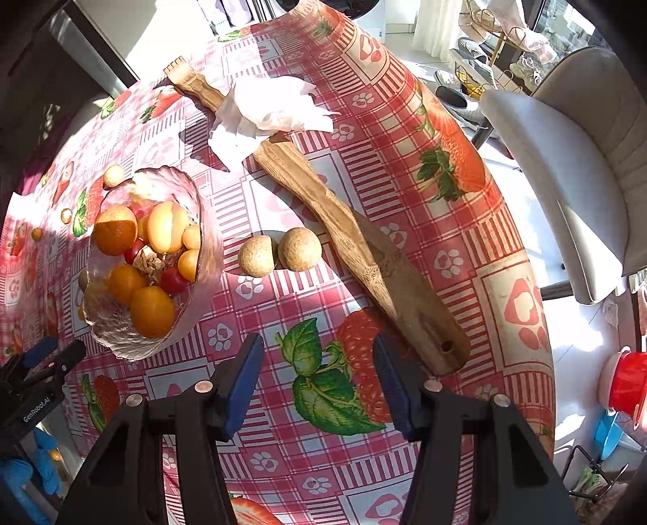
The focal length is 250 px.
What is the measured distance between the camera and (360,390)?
0.141 meters

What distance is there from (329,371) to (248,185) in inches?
5.69

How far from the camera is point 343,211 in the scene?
154 mm

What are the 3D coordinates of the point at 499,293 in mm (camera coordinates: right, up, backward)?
(112, -11, -123)

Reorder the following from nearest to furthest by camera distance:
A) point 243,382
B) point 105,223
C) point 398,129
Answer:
point 243,382 → point 105,223 → point 398,129

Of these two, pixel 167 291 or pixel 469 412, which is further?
pixel 167 291

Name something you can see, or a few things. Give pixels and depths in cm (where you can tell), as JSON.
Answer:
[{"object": "grey chair", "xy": [586, 169]}, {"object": "crumpled white tissue", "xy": [267, 113], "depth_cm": 14.7}, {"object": "long wooden board", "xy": [355, 250], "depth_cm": 14.8}]

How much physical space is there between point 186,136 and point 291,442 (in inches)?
11.25

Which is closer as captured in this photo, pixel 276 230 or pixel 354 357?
pixel 354 357

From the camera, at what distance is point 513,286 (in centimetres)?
11.3

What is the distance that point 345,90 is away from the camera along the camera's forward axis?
18.0cm

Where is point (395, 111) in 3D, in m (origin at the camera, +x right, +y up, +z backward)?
(0.061, 0.129, -0.158)

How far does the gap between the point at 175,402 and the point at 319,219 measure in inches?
5.14

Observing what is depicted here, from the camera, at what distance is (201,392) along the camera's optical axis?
0.226 feet

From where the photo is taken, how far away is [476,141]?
0.464 metres

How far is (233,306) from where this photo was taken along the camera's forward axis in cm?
16.1

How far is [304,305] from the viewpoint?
15.5cm

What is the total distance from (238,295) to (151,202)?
109 millimetres
